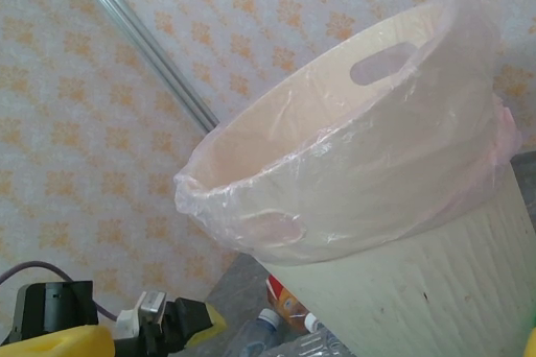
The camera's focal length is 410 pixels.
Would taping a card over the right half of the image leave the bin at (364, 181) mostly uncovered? no
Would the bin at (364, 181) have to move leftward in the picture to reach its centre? yes
